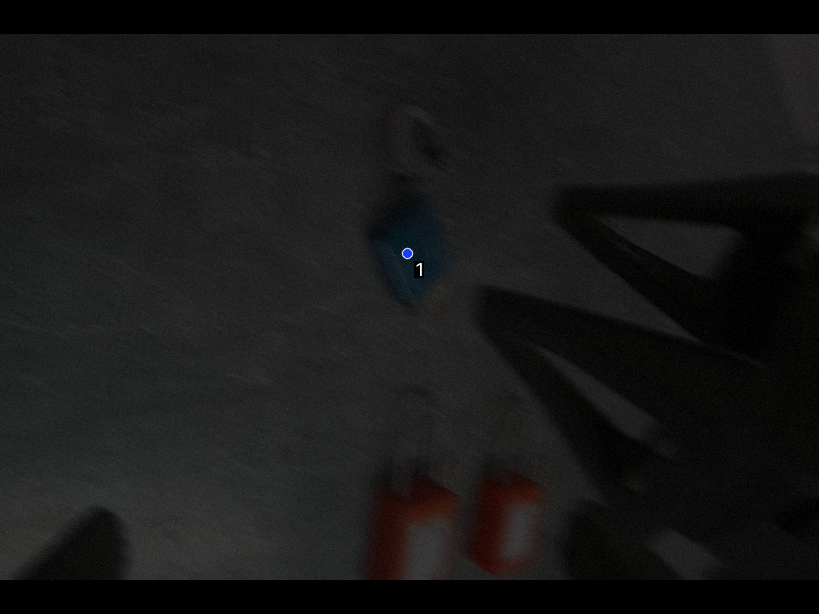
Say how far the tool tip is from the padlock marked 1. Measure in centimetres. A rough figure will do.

15

